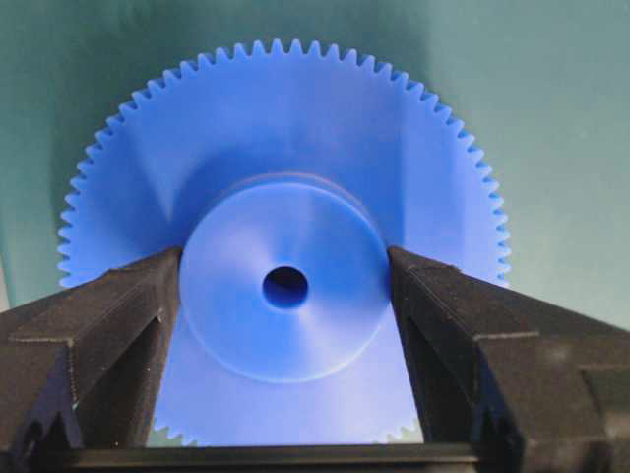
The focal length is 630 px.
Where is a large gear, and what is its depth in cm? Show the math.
Position in the image: (295, 334)
Opposite edges: (60, 246), (505, 238)
Size in pixels = √((505 - 60)² + (246 - 238)²) = 445 px
Real size ≈ 12.0 cm
Depth = focal length · real size / size in pixels = 630 · 12.0 / 445 = 17.0 cm
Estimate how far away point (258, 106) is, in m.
0.160
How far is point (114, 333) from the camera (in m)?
0.117
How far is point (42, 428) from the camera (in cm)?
8.5
